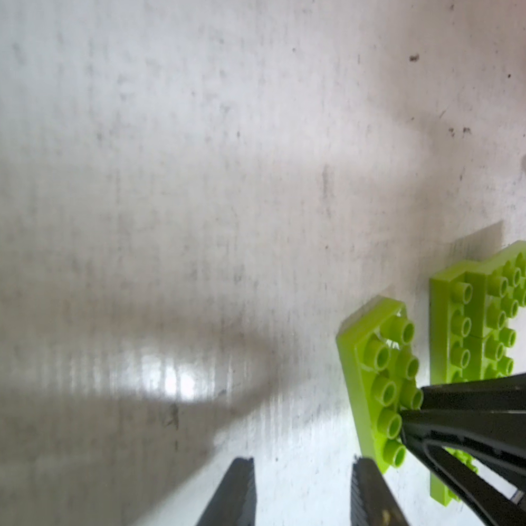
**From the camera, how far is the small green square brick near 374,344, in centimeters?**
about 12.8 cm

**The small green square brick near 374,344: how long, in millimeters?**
about 63 mm

